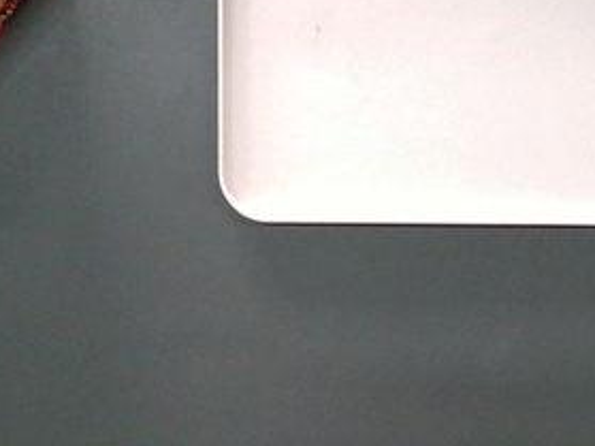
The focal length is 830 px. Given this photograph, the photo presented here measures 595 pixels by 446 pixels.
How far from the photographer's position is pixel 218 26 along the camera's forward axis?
56.5 cm

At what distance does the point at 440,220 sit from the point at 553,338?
109 mm

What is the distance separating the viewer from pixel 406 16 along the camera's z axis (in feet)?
1.82

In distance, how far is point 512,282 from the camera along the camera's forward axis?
549mm

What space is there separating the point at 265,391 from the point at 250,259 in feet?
0.30

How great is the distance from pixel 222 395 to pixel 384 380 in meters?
0.11

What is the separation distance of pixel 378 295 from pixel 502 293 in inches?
3.26

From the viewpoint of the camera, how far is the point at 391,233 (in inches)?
21.87

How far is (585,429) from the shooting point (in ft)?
1.79

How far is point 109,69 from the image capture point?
57.5 centimetres

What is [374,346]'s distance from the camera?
55.9cm

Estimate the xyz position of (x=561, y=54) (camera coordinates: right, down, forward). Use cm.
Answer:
(17.8, -11.3, 54.7)

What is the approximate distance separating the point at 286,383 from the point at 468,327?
128 mm

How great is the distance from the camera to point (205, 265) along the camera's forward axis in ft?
1.86

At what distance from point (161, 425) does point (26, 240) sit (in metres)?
0.16

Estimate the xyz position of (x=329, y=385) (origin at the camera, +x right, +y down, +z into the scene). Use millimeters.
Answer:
(22, 110, 562)

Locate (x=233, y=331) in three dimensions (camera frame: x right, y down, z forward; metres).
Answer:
(-0.043, 0.074, 0.568)

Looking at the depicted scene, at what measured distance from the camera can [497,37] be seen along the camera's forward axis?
55.0cm
